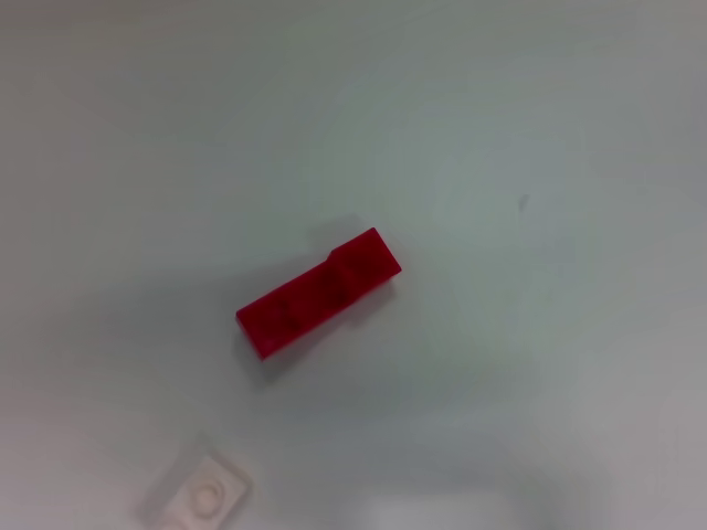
(1) How far away does point (138, 326) sit from the point where this was shot? Answer in a sentence.
Solution: From the lens, point (138, 326) is about 0.210 m away.
(2) How much distance separates the camera from point (259, 213)? Answer in a sentence.
Solution: From where the picture was taken, point (259, 213) is about 0.211 m away.
(3) Distance of point (672, 23) from the lens? Answer in a sentence.
Solution: The camera depth at point (672, 23) is 0.211 m.
